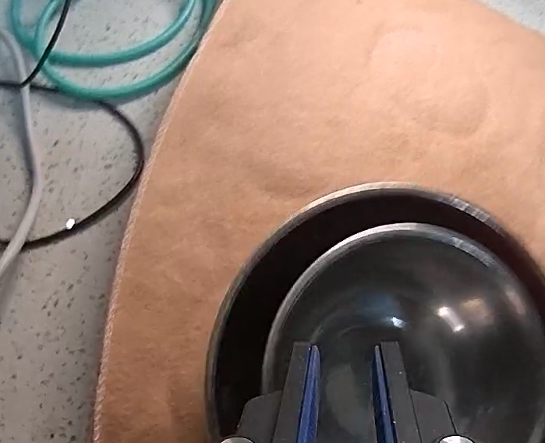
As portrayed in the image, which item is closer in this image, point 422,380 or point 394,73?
point 422,380

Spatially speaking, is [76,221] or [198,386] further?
[76,221]

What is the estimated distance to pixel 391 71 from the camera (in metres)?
0.282

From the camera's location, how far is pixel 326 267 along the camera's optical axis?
15.4 centimetres

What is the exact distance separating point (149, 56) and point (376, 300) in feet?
0.716

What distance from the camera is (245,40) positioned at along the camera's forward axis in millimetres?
261

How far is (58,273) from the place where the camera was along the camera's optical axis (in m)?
0.228

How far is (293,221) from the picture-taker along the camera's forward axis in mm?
154

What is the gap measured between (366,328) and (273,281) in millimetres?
41

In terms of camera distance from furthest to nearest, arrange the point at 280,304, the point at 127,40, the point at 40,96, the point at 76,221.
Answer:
the point at 127,40 > the point at 40,96 > the point at 76,221 > the point at 280,304

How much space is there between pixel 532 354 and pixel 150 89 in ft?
0.820

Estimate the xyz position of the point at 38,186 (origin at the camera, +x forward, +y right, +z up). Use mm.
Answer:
(235, -126, 19)

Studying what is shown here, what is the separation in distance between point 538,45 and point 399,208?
0.287 m

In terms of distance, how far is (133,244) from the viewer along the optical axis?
0.205 metres

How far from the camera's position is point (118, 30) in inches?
11.55

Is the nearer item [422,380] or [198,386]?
[422,380]

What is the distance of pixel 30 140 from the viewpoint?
24.6 cm

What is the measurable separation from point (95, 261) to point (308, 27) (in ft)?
0.605

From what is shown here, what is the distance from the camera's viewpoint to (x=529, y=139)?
0.290 metres

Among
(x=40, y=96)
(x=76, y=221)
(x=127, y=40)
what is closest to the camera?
(x=76, y=221)

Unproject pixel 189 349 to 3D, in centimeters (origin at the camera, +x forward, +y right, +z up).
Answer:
(20.0, -3.7, -5.4)

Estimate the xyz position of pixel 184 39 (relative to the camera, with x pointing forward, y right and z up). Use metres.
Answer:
(0.300, -0.061, 0.120)

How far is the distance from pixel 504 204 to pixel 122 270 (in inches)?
8.47
